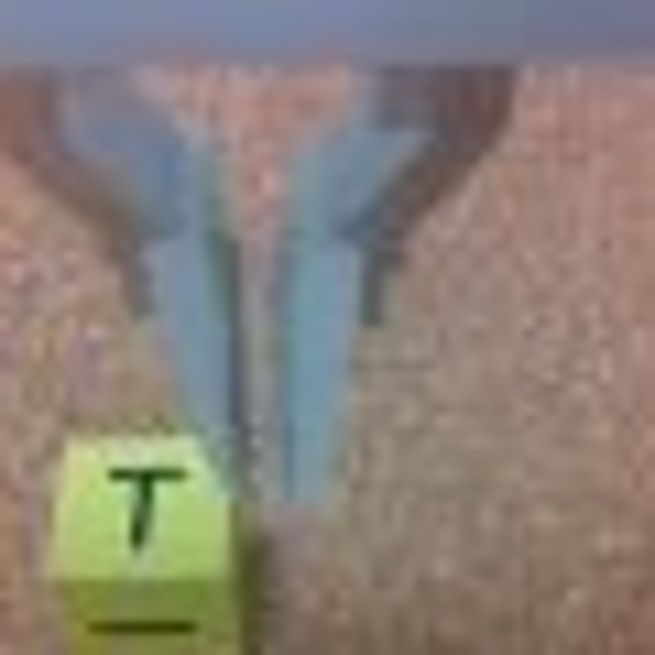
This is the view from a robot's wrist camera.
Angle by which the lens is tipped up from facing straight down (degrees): 46
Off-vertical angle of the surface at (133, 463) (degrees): 81
